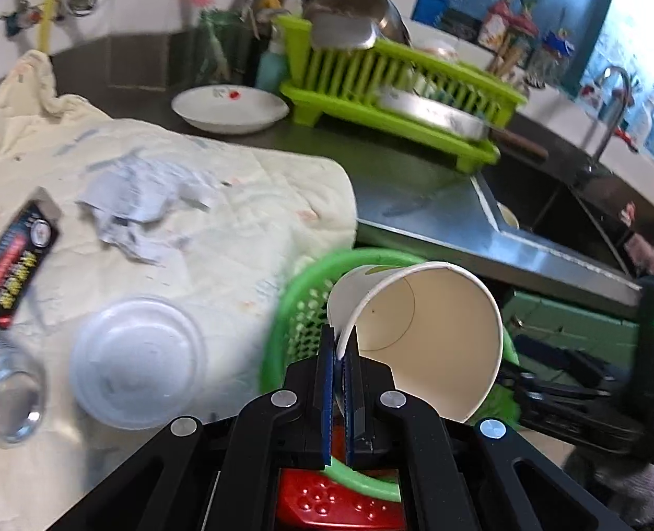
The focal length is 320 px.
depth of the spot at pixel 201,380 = 0.19 m.
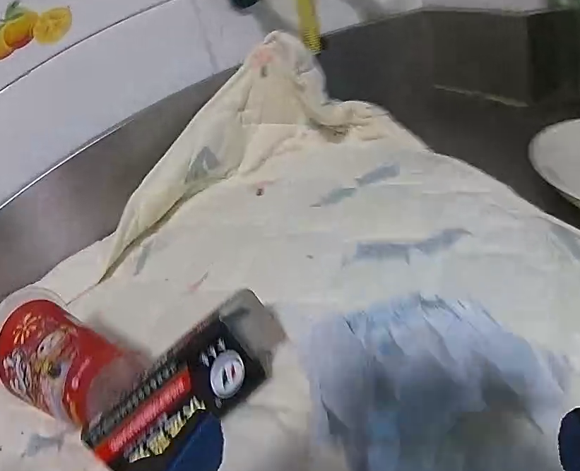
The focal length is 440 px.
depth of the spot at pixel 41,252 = 0.44 m.
